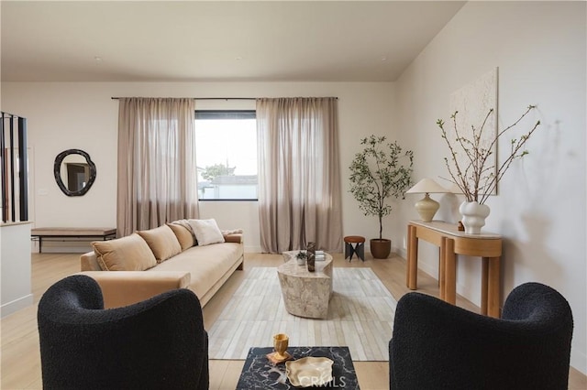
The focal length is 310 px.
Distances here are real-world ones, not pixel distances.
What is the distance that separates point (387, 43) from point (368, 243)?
338 cm

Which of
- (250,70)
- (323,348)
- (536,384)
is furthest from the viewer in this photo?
(250,70)

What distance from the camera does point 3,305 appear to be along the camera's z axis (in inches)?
116

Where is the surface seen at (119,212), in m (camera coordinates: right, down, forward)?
(-3.17, 0.33, 5.69)

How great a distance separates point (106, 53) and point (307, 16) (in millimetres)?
3043

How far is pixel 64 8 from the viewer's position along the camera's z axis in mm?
3432

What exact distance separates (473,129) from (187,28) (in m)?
3.50

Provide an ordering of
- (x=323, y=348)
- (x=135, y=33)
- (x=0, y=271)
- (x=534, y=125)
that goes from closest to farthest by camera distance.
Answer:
(x=323, y=348) < (x=534, y=125) < (x=0, y=271) < (x=135, y=33)

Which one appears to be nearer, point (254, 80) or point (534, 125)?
point (534, 125)

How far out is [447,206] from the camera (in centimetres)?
382

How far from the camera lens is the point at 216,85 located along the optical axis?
5.80 meters

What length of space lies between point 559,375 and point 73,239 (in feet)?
22.4

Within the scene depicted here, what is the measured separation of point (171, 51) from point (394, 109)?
12.8 ft

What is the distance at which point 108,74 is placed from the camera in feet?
17.6

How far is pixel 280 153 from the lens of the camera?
18.6 ft

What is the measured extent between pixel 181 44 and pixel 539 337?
474cm

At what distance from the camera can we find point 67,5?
338cm

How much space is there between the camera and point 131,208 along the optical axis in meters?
5.68

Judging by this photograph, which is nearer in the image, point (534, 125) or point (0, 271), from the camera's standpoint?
point (534, 125)

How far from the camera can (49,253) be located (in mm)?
5766

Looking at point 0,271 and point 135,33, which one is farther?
point 135,33

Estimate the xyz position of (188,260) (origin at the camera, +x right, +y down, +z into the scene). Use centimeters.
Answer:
(-110, 69, 327)

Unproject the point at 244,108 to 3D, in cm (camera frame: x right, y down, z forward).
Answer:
(-91, -161, 580)
